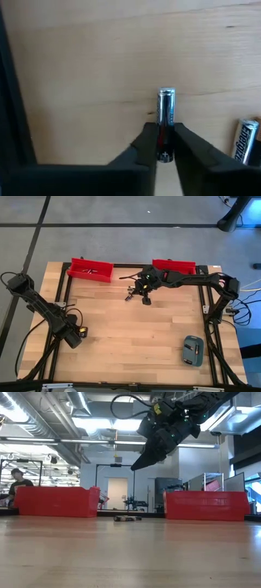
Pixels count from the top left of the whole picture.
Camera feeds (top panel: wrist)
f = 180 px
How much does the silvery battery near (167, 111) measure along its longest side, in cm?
4.1
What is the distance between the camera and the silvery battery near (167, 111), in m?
0.094
